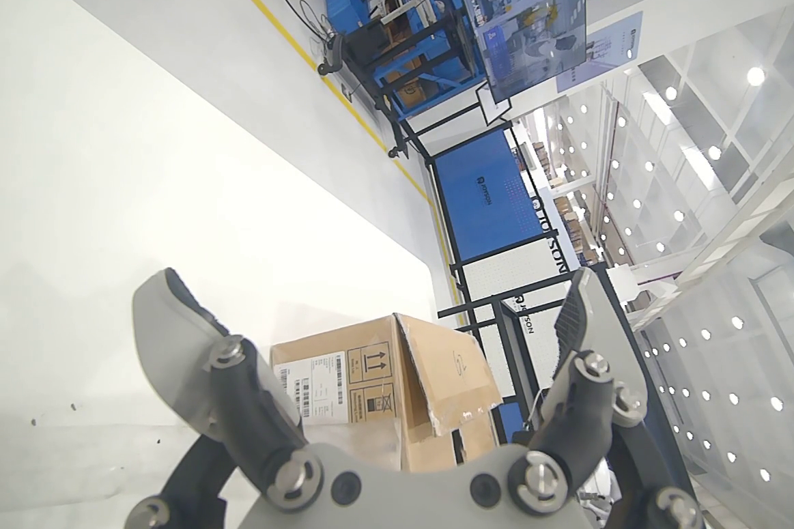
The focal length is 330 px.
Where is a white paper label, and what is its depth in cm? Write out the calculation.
Location: (317, 386)
Edge pixels: (309, 358), (314, 424)
Size in pixels = sqrt((314 - 309)^2 + (424 - 358)^2) = 66 px
Actual size ≈ 5.9 cm
Distance from the camera = focal length * actual size / size in pixels = 330 * 5.9 / 66 = 29.5 cm
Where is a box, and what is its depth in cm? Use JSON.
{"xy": [423, 373], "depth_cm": 28.4}
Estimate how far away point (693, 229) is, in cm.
428.4
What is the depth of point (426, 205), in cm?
359.4
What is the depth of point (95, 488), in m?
0.194
